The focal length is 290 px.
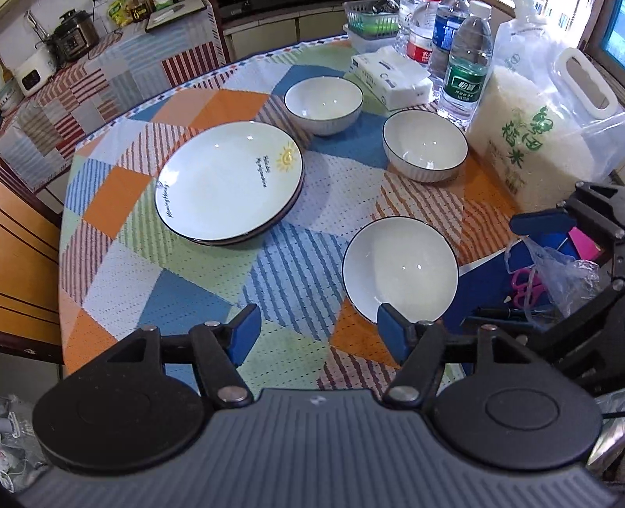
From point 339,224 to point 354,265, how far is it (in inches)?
3.45

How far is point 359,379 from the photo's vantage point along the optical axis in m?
0.279

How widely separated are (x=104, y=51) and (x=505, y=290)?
5.148 ft

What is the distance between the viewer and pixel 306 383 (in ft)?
0.915

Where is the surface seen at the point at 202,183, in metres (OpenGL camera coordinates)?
(-0.161, 0.082, -0.387)

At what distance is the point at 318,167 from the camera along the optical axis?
412mm

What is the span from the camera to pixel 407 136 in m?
0.386

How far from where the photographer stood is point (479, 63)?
316 millimetres

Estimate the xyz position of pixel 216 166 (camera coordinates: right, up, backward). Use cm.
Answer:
(-14.4, 10.8, -39.8)

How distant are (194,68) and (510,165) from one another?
4.437ft

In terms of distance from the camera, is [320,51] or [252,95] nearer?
[252,95]

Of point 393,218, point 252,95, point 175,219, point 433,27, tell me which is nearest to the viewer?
point 393,218

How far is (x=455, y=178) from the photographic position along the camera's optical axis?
38.9 centimetres

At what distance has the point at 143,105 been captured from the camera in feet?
1.785

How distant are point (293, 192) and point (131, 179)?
0.326 m

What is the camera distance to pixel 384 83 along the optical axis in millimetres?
427

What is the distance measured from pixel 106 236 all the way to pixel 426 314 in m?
0.474

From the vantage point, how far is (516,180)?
0.320 metres

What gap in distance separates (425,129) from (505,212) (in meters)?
0.170

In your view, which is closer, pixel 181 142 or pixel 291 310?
pixel 291 310

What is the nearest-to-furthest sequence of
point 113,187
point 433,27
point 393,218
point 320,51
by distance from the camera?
1. point 393,218
2. point 433,27
3. point 113,187
4. point 320,51

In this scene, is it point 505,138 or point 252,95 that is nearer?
point 505,138

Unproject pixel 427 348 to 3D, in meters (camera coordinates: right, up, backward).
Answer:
(0.035, -0.033, -0.082)
